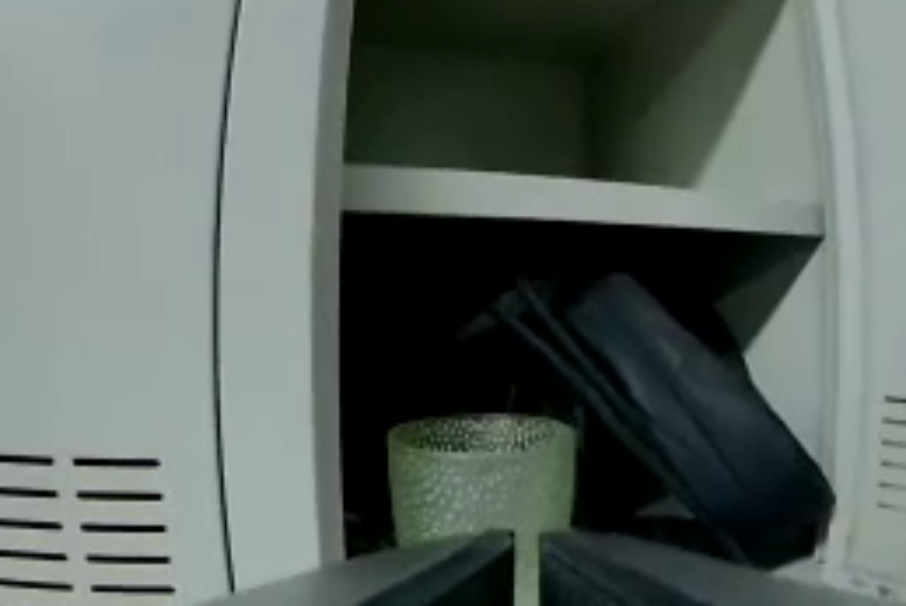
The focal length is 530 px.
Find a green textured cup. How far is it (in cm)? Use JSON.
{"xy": [466, 478], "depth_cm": 17.8}
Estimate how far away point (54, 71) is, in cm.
13.3
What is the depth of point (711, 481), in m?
0.209
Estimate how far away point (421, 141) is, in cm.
57.2
